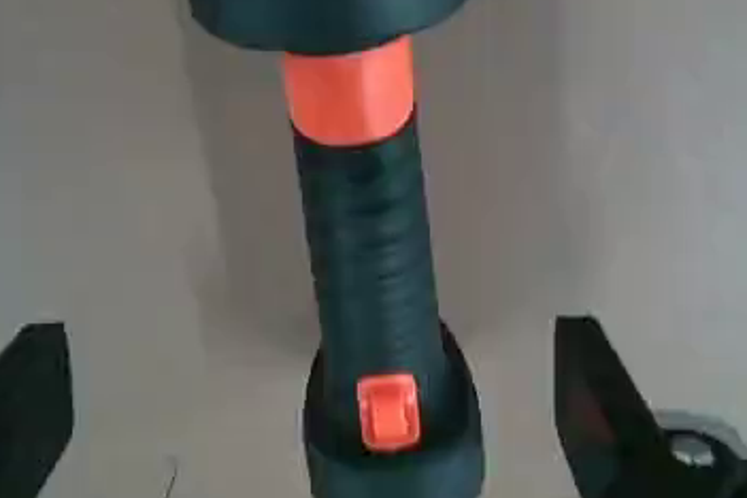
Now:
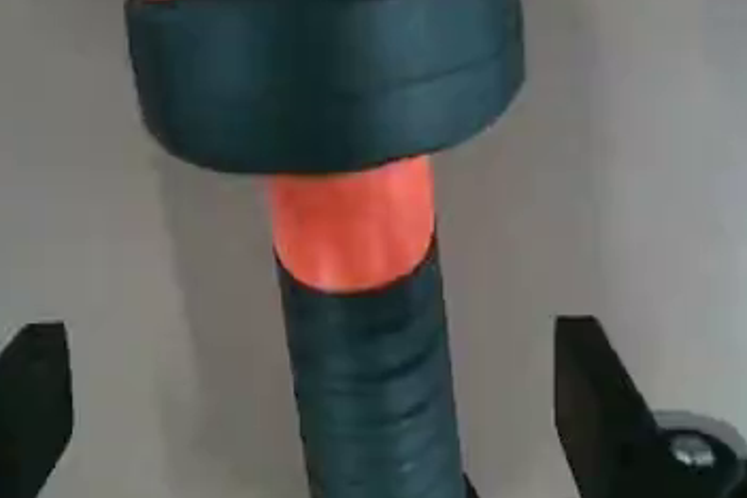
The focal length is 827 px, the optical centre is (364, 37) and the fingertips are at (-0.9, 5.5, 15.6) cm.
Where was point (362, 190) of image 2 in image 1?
[358, 65]
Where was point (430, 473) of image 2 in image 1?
[412, 285]
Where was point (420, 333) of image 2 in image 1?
[403, 177]
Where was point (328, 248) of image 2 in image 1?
[331, 111]
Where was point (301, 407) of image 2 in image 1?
[310, 240]
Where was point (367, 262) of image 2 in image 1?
[362, 122]
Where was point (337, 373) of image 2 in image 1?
[338, 208]
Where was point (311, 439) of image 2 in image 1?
[319, 264]
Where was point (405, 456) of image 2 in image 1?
[392, 272]
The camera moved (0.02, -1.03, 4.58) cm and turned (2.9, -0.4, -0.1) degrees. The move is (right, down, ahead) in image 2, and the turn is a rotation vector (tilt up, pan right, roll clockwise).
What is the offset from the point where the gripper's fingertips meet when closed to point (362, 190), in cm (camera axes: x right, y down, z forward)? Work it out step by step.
Match in image 1: (358, 65)
Lens distortion: small
With the camera's turn undone = (358, 65) rotated by (-2.9, 0.4, 0.1) degrees = (364, 107)
Parallax in y = 107 - 190 = -83 px
Pixels from centre = 107 - 37 = 70 px
Depth = (focal length · move down - pixels from centre · move ahead) / parallax = (827 · (-1.03) - 70 · 4.58) / (-83) = (-851.81 - 320.6) / (-83) = -1172.41 / (-83) = 14.1 cm
Right of the camera = (x - centre x) · depth / focal length = (362 - 364) · 14.1 / 827 = 0.0 cm
Down from the camera = (y - centre y) · depth / focal length = (190 - 37) · 14.1 / 827 = 2.6 cm
Offset = (right, down, depth) - fingertips = (0.0, 2.6, 14.1) - (-0.9, 5.5, 15.6) = (0.9, -2.9, -1.5) cm
Would the fingertips close on that exact spot? no
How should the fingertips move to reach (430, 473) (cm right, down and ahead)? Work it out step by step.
Match in image 1: (412, 285)
Lens distortion: small
With the camera's turn undone = (412, 285) rotated by (-2.9, 0.4, 0.1) degrees = (418, 332)
Parallax in y = 332 - 473 = -141 px
Pixels from centre = 332 - 37 = 295 px
Depth = (focal length · move down - pixels from centre · move ahead) / parallax = (827 · (-1.03) - 295 · 4.58) / (-141) = (-851.81 - 1351.1) / (-141) = -2202.91 / (-141) = 15.6 cm
Right of the camera = (x - centre x) · depth / focal length = (430 - 364) · 15.6 / 827 = 1.2 cm
Down from the camera = (y - centre y) · depth / focal length = (473 - 37) · 15.6 / 827 = 8.2 cm
Offset = (right, down, depth) - fingertips = (1.2, 8.2, 15.6) - (-0.9, 5.5, 15.6) = (2.1, 2.7, 0.0) cm
Would the fingertips close on that exact spot? no
